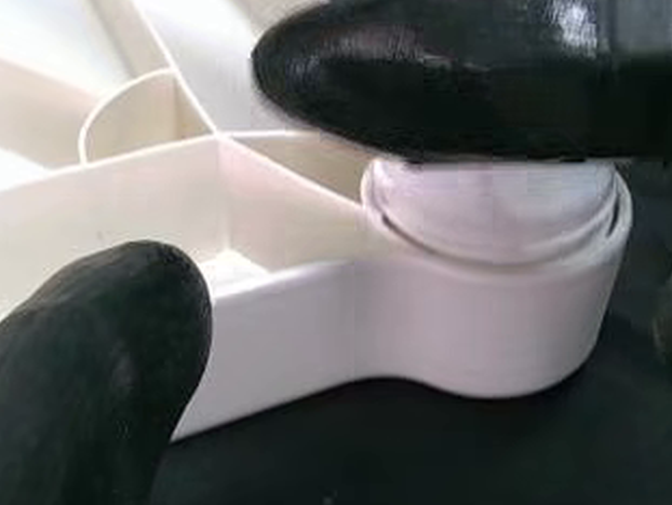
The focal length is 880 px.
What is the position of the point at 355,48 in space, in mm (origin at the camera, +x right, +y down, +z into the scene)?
(3, -30, 128)

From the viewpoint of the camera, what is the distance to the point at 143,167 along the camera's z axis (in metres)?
0.179

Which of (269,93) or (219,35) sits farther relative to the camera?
(219,35)

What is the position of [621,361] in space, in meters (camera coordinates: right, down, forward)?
(0.063, 0.024, 0.191)

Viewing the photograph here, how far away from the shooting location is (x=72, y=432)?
0.217ft

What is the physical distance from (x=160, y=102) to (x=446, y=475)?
10.8 cm

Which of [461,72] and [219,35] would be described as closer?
[461,72]

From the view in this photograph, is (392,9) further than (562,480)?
No

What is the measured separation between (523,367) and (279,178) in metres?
0.063

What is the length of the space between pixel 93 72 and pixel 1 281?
0.325 feet

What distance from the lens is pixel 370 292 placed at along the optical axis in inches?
6.88

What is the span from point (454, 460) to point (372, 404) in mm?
22

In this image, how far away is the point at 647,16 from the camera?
0.117 metres

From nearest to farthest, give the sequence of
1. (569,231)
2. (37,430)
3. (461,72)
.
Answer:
(37,430)
(461,72)
(569,231)

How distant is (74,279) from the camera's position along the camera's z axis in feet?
0.278

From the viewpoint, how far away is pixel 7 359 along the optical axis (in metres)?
0.070

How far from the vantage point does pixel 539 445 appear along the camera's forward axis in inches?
6.93

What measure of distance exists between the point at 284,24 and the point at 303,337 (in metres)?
0.065

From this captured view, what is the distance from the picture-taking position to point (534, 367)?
0.586 feet

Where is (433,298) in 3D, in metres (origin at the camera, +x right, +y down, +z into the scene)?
(0.019, 0.009, 0.170)

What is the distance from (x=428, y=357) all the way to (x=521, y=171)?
0.156 ft

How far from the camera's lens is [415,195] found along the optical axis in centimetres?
16.1

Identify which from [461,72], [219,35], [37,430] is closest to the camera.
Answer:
[37,430]
